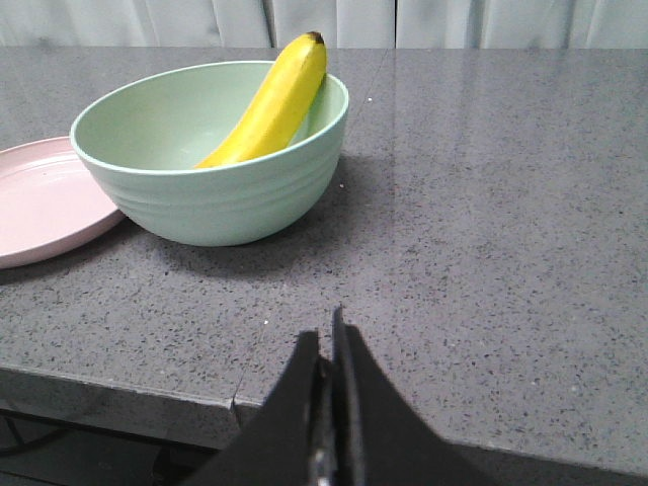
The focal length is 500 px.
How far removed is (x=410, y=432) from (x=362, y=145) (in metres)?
0.45

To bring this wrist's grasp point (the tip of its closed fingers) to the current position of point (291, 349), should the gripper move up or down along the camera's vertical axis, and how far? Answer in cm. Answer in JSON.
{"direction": "down", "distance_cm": 3.9}

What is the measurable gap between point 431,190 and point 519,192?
0.07 m

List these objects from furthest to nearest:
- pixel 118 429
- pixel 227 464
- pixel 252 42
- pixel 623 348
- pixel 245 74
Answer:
1. pixel 252 42
2. pixel 245 74
3. pixel 118 429
4. pixel 623 348
5. pixel 227 464

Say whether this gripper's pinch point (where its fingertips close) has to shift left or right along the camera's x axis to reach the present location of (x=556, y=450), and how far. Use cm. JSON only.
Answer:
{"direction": "right", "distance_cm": 10.9}

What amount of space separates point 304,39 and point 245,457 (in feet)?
1.20

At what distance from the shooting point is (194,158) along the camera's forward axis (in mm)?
450

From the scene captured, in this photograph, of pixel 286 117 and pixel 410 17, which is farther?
pixel 410 17

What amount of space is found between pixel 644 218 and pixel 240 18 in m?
0.64

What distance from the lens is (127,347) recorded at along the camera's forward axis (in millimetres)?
309

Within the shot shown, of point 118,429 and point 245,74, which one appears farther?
point 245,74

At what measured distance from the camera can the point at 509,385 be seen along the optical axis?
269 mm

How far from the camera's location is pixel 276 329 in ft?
1.03

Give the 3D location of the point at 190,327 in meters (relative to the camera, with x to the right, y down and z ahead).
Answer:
(-0.083, 0.062, 0.320)

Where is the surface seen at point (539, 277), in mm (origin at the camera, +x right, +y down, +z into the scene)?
(145, 31, 333)

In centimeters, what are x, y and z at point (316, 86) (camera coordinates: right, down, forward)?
(-0.3, -11.5, 39.7)

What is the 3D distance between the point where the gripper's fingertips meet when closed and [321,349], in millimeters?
18

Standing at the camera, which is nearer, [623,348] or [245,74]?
[623,348]

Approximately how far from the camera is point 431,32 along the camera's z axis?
0.74 meters

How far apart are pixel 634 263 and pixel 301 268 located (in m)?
0.23

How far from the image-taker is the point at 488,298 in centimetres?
32.2

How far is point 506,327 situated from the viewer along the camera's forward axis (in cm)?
30.1

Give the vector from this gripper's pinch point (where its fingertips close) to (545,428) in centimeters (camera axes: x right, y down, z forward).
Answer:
(10.7, 6.5, 13.1)

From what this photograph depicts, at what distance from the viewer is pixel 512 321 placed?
0.30 metres

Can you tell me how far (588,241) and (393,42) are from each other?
0.50 meters

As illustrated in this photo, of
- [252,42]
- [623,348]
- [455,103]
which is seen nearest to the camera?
[623,348]

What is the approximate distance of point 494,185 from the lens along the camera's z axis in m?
0.43
